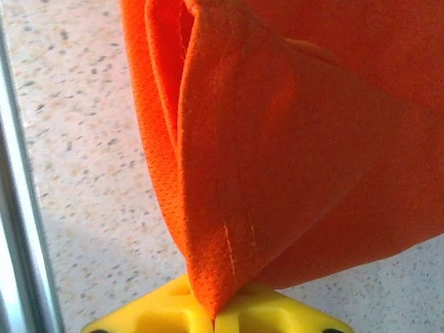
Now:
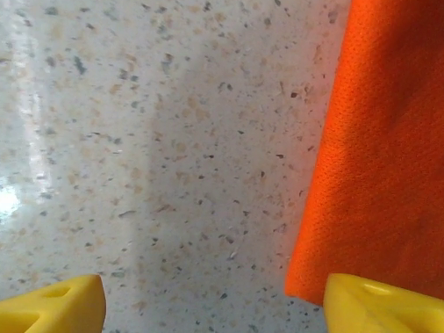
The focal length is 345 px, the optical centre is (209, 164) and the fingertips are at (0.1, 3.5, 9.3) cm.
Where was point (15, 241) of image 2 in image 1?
[155, 224]
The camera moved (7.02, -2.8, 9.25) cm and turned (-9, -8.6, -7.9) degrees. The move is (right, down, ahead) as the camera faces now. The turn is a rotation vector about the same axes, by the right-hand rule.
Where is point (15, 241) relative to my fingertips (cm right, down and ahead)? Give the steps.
Same point in image 1: (155, 224)
Lens distortion: small
With the camera's turn undone = (155, 224) rotated by (9, 8.6, 7.9) degrees = (204, 165)
Disparity in x = 204 − 15 = 189 px
Pixels from centre = 204 − 209 = -5 px
Depth = (focal length × move right − pixels from centre × move ahead) / disparity = (345 × 7.02 − (-5) × 9.25) / 189 = (2421.9 − (-46.25)) / 189 = 2468.15 / 189 = 13.1 cm
Right of the camera ≈ -7.5 cm
Down from the camera ≈ 3.0 cm
Offset = (right, down, depth) − fingertips = (-7.5, 3.0, 13.1) − (0.1, 3.5, 9.3) = (-7.6, -0.5, 3.8) cm
Would the fingertips close on that exact spot? no
